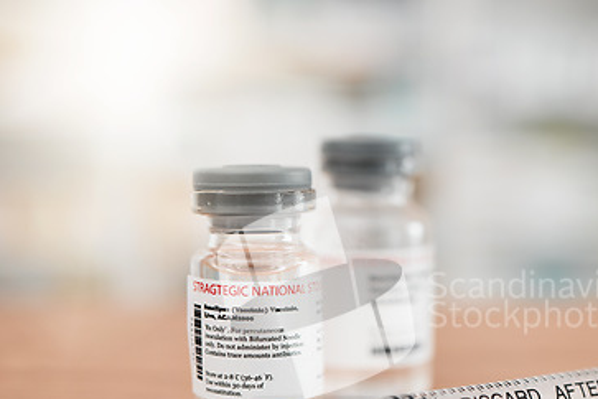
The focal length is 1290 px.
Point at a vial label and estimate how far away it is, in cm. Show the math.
Pixel: (256, 340)
Edges: (188, 328), (320, 352)
Apparent span = sqrt((320 - 188)**2 + (352 - 328)**2) = 134 px
True span ~ 2.0 cm
Distance from the camera = focal length * true span / apparent span = 1290 * 2.0 / 134 = 19.3 cm
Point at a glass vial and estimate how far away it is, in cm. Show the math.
Pixel: (381, 236)
Edges: (374, 137), (384, 394)
Apparent span = sqrt((384 - 374)**2 + (394 - 137)**2) = 257 px
True span ~ 4.7 cm
Distance from the camera = focal length * true span / apparent span = 1290 * 4.7 / 257 = 23.6 cm
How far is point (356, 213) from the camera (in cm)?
24.0
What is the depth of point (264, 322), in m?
0.194
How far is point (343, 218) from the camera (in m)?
0.239
